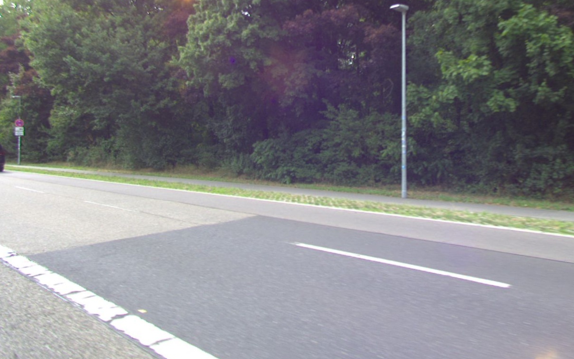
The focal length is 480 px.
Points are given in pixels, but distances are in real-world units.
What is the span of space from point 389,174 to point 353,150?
169cm

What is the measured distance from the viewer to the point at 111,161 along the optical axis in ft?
105

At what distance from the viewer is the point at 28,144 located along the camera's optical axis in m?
40.6

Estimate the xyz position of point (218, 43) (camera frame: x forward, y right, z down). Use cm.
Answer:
(1694, -247, -477)

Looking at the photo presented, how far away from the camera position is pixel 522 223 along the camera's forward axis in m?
8.23

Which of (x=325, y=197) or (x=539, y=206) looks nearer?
(x=539, y=206)

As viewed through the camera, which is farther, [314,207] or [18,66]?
[18,66]

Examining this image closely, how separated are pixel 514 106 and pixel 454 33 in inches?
111

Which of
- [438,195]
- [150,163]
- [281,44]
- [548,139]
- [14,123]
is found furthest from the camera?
[14,123]

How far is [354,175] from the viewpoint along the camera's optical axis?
17962 millimetres

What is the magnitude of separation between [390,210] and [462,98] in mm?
5020

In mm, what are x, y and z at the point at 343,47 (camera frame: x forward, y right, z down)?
(23195, 2815, -6393)

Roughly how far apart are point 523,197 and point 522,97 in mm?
2835

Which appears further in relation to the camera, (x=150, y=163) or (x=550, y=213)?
(x=150, y=163)

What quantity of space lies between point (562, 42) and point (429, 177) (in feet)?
20.3

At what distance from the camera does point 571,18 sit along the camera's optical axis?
10361 mm

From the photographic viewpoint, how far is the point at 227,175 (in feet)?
74.7

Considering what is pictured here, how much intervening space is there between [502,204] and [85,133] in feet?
115

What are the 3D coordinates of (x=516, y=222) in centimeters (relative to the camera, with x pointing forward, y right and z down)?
(833, 408, 75)

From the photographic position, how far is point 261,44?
1850 centimetres

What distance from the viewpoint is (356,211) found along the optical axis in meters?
9.88

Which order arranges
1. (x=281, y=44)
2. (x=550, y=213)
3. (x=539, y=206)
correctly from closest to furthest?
(x=550, y=213), (x=539, y=206), (x=281, y=44)

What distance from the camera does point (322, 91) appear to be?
2109 cm
